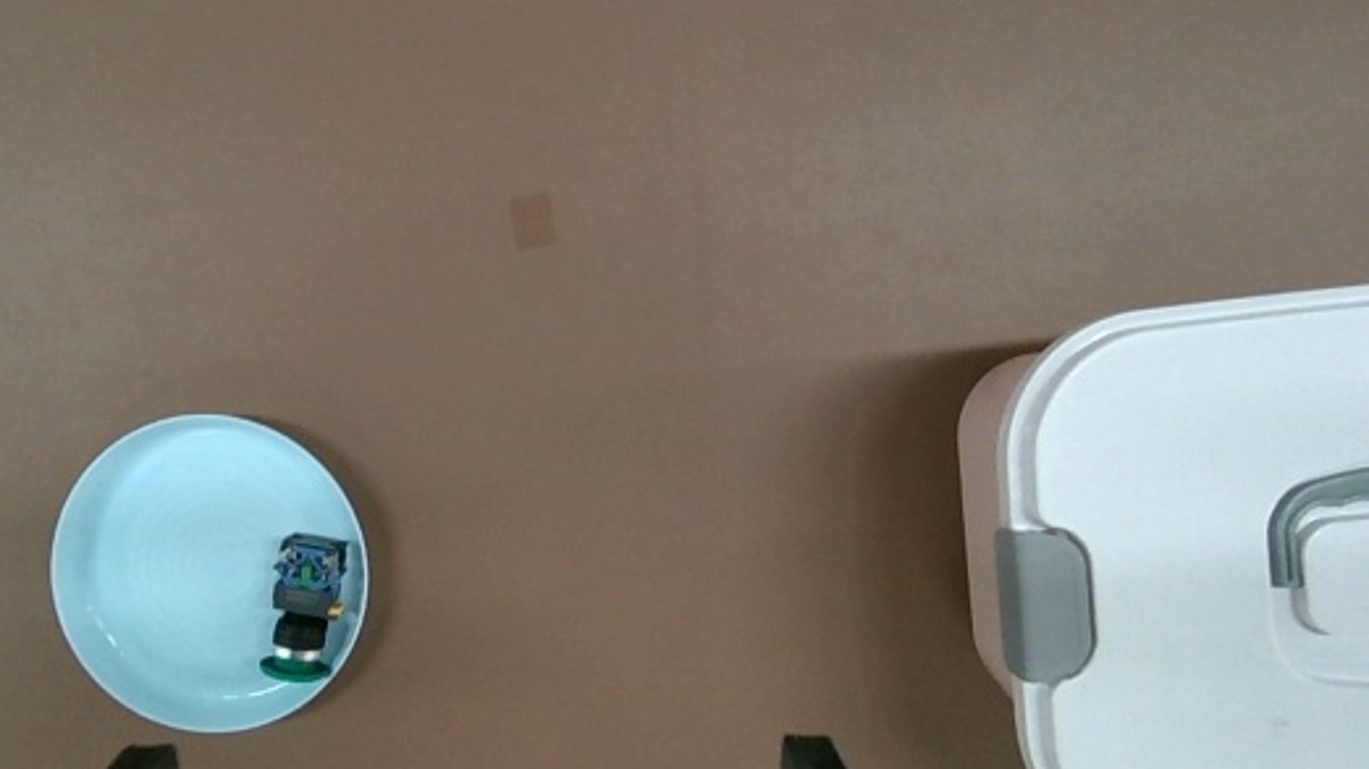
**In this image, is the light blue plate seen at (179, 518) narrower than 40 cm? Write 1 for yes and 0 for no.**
1

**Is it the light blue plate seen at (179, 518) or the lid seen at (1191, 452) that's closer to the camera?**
lid

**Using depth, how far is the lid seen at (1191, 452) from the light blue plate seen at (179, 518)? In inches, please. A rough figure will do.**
20

